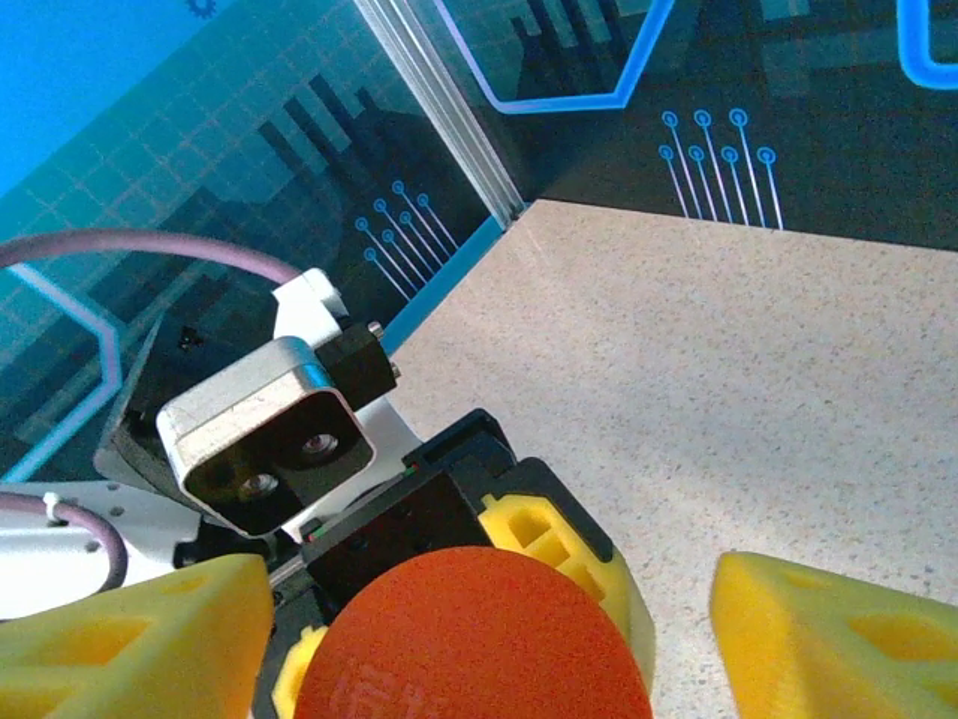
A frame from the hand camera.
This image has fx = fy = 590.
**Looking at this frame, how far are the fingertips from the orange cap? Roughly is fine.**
12 mm.

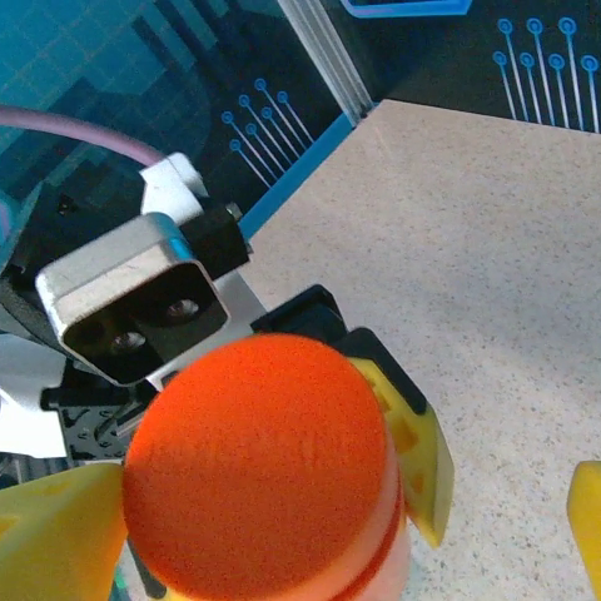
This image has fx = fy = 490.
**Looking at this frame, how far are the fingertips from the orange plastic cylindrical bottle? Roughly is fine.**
19 mm.

